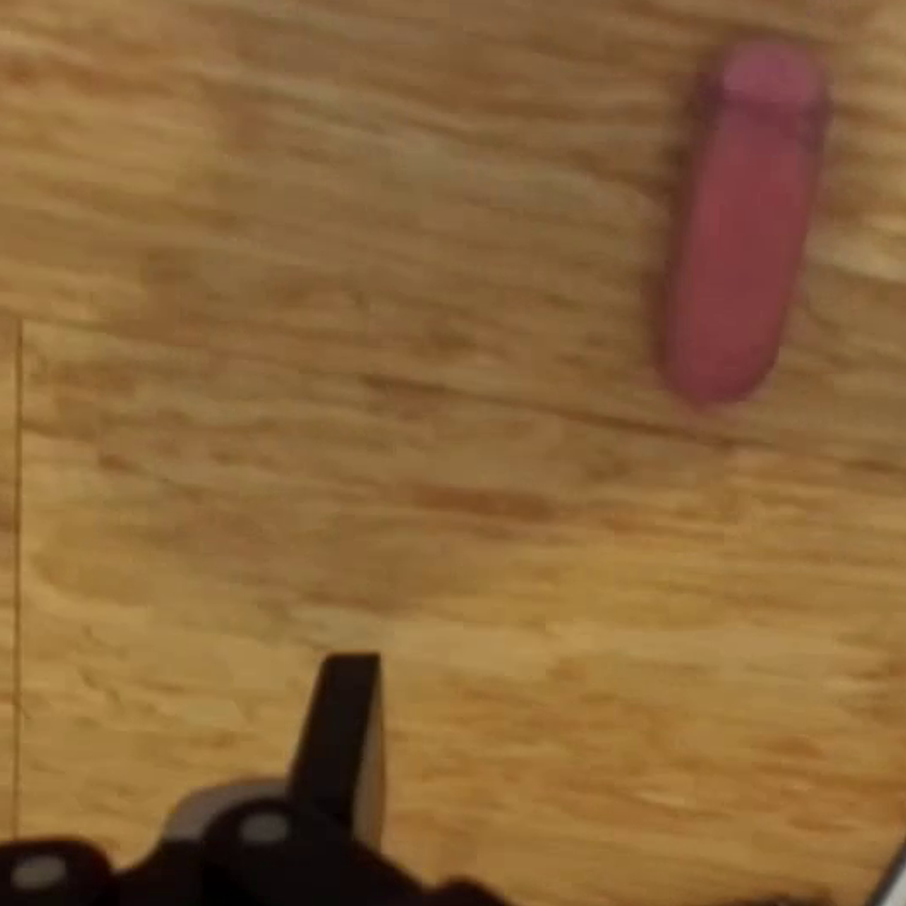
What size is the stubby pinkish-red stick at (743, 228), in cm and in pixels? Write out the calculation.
Physical size ≈ 5.9 cm
Edge pixels: (709, 404), (780, 42)
Apparent size = √((780 − 709)² + (404 − 42)²) = 369 px
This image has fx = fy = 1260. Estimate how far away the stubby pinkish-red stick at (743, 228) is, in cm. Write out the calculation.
Depth = focal length × physical size ÷ apparent size = 1260 × 5.9 ÷ 369 = 20.1 cm
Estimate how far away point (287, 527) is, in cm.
24.4
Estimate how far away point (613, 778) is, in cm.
27.0
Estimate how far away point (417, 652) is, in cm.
25.6
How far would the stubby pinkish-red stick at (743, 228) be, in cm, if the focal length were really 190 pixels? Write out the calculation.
Depth = focal length × physical size ÷ apparent size = 190 × 5.9 ÷ 369 = 3.0 cm
